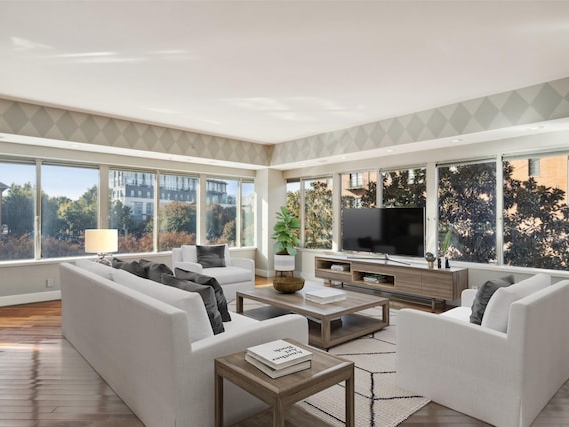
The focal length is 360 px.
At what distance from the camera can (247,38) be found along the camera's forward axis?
2840mm

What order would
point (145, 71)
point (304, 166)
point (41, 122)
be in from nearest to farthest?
point (145, 71) < point (41, 122) < point (304, 166)

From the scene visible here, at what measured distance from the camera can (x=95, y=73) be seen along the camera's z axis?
11.5ft

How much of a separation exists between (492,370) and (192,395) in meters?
1.72

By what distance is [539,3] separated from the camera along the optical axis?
243cm

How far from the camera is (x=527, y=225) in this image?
182 inches

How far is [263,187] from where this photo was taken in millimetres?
7564

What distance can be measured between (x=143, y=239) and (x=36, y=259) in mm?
1582

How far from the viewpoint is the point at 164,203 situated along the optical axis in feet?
21.4

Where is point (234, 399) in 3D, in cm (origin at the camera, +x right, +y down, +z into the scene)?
(-28, 104, 202)

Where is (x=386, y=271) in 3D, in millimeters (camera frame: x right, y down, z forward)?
(1497, 853, 5376)

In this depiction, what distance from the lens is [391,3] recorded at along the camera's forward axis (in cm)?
239

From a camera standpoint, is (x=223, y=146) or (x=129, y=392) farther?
(x=223, y=146)

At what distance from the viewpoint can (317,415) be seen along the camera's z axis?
223 cm

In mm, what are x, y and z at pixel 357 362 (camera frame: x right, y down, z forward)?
(612, 1254, 3066)

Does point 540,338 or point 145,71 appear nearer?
point 540,338

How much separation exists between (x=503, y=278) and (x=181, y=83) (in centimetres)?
345

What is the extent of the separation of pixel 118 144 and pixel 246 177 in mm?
2878

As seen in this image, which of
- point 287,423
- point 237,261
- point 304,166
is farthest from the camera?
point 304,166

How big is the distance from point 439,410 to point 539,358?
69 centimetres

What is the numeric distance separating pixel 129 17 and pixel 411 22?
2.01m

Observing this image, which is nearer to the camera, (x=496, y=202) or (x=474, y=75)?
(x=474, y=75)

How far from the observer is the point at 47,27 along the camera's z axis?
2647 mm
